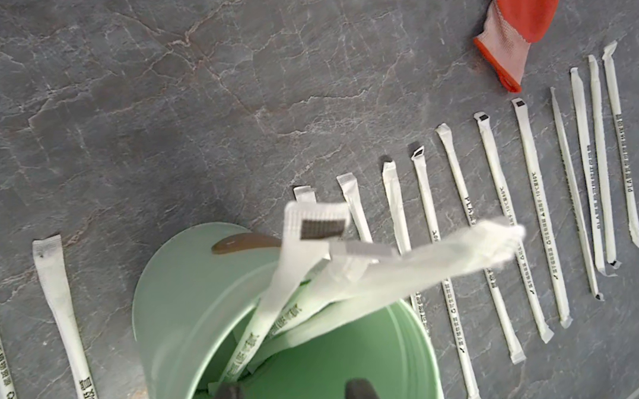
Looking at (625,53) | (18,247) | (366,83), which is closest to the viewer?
(18,247)

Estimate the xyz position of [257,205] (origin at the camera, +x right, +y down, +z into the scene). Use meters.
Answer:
(-0.046, 0.004, 0.289)

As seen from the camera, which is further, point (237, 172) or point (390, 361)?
point (237, 172)

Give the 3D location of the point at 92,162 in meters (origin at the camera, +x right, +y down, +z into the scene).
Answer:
(-0.141, -0.022, 0.235)

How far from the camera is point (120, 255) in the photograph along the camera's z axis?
0.245 m

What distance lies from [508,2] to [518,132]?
11.9 centimetres

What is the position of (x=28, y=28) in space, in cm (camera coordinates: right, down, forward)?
(-17.1, -9.3, 21.5)

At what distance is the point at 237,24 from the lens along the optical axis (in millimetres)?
275

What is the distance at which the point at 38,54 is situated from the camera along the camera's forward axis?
0.218m

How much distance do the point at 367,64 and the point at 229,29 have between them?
0.385 ft

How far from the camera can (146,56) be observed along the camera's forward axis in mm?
247

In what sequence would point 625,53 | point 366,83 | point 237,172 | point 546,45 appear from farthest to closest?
point 625,53, point 546,45, point 366,83, point 237,172

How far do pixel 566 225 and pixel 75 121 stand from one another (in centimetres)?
48.0

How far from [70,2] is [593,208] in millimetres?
534

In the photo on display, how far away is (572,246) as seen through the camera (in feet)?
1.531

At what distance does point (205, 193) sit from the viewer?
0.270 meters

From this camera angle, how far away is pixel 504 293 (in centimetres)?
41.5

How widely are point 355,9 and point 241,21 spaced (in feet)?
0.326

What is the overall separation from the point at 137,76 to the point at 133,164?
53mm

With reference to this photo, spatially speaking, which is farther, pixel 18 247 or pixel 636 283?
pixel 636 283

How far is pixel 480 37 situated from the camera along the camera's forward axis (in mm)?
378

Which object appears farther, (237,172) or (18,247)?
(237,172)

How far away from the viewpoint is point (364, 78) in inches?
12.97
